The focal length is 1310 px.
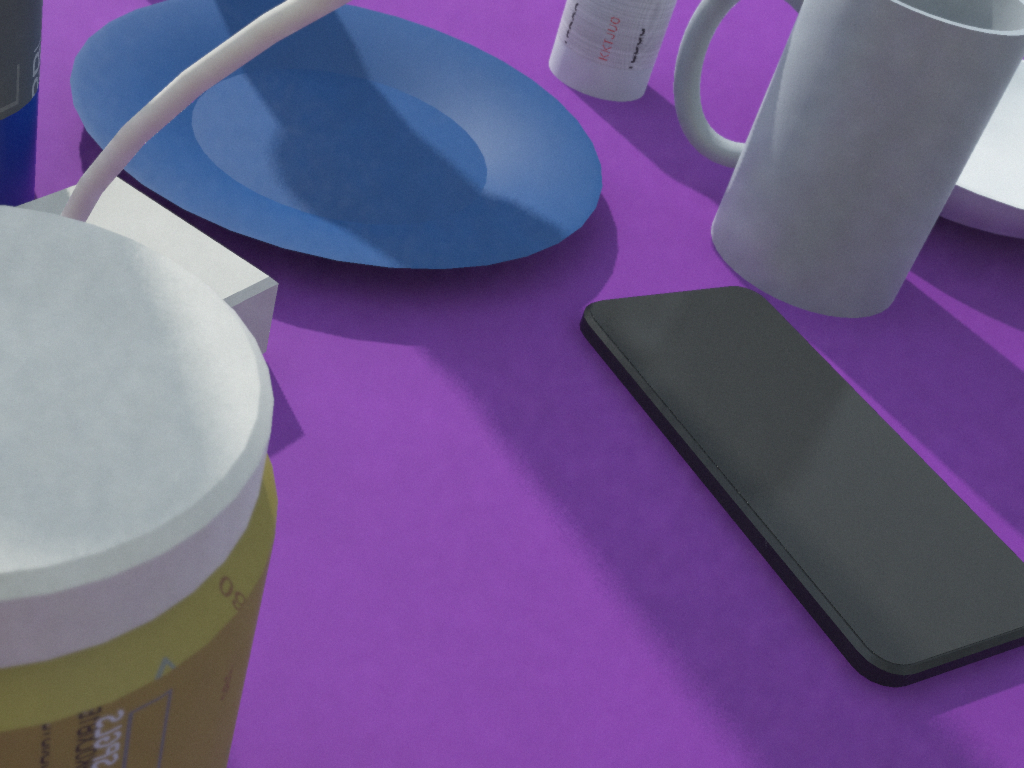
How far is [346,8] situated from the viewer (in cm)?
53.7

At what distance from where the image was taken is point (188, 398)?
163 millimetres

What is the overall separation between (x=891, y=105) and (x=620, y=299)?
108mm

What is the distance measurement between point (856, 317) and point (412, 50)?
0.206 m

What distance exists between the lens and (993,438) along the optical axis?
1.445 ft

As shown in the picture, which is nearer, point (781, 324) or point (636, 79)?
point (781, 324)

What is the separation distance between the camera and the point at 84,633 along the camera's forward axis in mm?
144

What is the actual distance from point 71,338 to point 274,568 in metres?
0.157

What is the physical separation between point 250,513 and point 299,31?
1.277 ft

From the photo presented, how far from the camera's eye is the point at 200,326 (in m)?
0.174

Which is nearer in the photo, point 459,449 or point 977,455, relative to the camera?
point 459,449

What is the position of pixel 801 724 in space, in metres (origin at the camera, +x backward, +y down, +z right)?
(-0.319, 0.083, 0.070)

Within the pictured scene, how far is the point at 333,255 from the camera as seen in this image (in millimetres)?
396

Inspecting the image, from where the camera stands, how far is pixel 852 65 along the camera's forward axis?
1.396 feet

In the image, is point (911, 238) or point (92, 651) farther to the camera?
point (911, 238)

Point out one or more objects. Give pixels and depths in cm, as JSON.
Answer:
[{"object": "phone", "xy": [817, 482], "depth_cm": 38.3}]

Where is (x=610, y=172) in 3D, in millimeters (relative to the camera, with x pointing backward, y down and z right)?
(-518, -84, 39)

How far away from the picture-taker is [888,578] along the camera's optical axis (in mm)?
357
